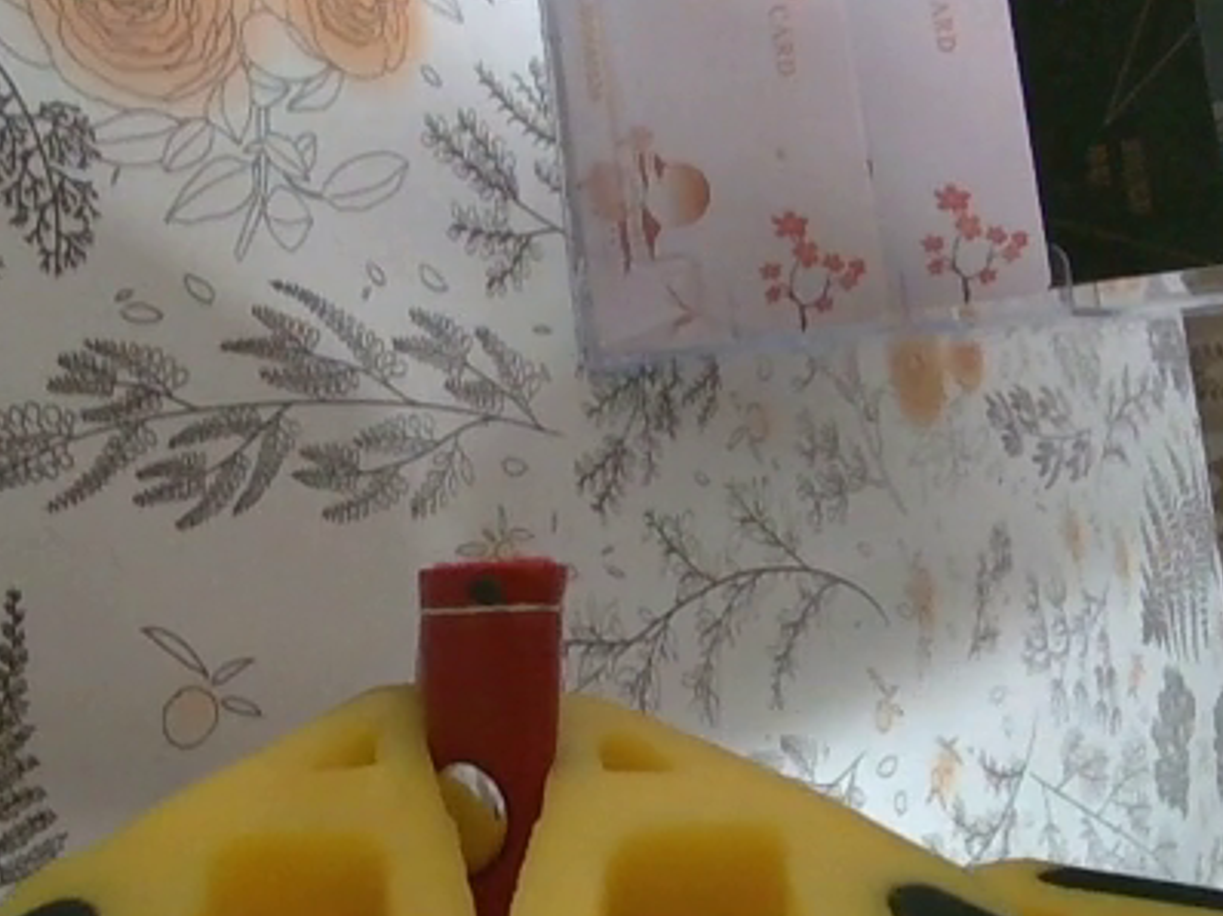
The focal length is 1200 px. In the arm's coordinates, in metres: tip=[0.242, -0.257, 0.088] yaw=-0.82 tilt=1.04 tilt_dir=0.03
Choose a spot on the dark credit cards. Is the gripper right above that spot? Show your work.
Dark credit cards: pixel (1150, 41)
Going straight down, the gripper lands at: (21, 718)
Error right in the picture ~ 0.174 m
Error up in the picture ~ 0.119 m
Picture right, in the arm's axes = (cos(yaw), sin(yaw)) = (cos(-0.82), sin(-0.82)) = (0.682, -0.731)
Picture up, in the arm's axes = (-sin(yaw), cos(yaw)) = (0.731, 0.682)
Move = error right * picture right + error up * picture up = 0.174 * (0.682, -0.731) + 0.119 * (0.731, 0.682) = (0.206, -0.046) m
New position = tip + move = (0.242, -0.257) + (0.206, -0.046) = (0.448, -0.303) m
Length of the move = sqrt(0.206**2 + (-0.046)**2) = 0.211 m
Lined up (within 0.02 m)? 0.211 >= 0.02, so no
